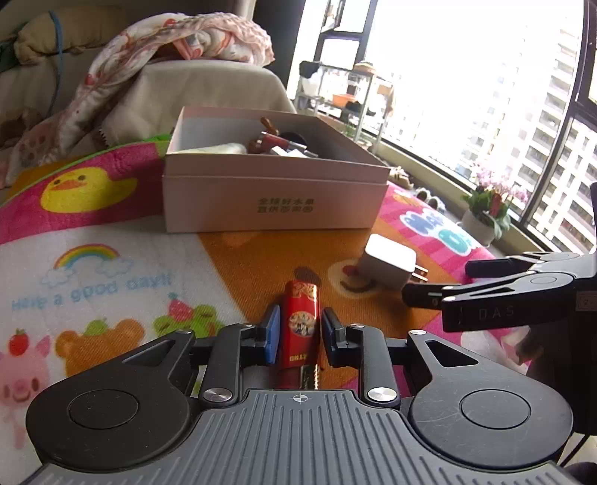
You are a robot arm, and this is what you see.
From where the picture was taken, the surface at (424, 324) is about 191 mm away.
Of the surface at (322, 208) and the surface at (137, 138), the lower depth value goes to the surface at (322, 208).
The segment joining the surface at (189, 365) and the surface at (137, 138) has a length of 422 mm.
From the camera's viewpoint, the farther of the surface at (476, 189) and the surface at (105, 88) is the surface at (476, 189).
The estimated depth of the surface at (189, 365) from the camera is 82 mm.
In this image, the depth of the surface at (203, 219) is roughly 218 mm.
